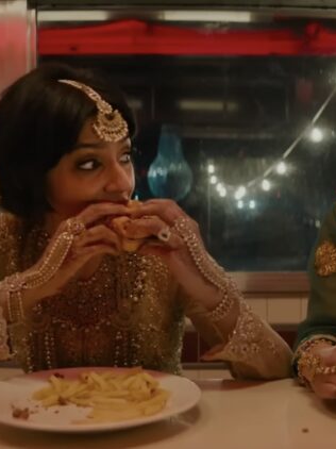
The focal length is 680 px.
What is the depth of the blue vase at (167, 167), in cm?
322.9
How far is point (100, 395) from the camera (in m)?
1.20
